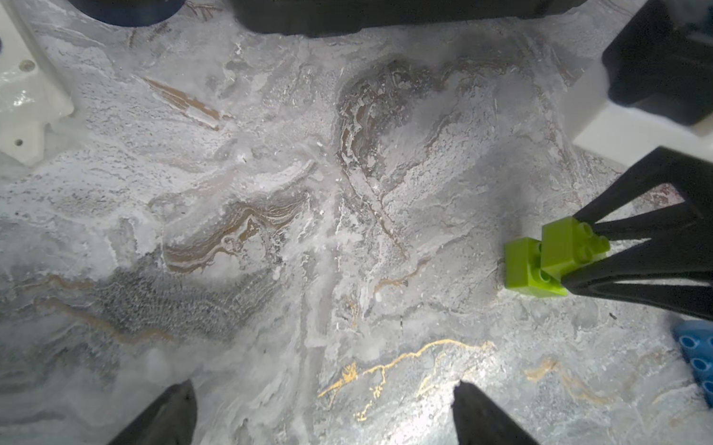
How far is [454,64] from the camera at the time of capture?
273 mm

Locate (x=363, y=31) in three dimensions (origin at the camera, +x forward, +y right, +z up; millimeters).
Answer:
(248, 4, 138)

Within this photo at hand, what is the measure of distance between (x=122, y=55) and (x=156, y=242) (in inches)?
4.37

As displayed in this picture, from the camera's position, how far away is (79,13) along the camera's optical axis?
174 mm

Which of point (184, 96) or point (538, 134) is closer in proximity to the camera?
point (184, 96)

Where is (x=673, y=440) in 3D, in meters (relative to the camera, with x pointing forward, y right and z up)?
(0.248, 0.220, -0.143)

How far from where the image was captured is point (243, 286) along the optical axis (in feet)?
0.552

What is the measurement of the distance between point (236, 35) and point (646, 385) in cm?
37.1

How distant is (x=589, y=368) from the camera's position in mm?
238

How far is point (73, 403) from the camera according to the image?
0.425ft

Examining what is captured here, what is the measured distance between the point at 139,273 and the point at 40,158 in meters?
0.075

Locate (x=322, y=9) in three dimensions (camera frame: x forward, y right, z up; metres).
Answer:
(0.200, -0.023, 0.126)

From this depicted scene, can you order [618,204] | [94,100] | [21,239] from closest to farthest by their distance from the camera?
[21,239], [94,100], [618,204]

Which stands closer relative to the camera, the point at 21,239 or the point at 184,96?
the point at 21,239

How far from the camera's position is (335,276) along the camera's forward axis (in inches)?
7.44

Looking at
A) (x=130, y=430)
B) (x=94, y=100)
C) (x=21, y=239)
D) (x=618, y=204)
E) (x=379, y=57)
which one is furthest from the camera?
(x=379, y=57)

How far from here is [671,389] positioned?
260 millimetres

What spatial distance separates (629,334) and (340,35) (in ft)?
0.979

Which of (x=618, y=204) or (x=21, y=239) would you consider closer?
(x=21, y=239)

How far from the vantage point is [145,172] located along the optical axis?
6.48 inches

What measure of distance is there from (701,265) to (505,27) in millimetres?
240

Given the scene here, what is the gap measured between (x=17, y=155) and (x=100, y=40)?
0.261 ft

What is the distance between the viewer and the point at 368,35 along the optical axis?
9.81 inches
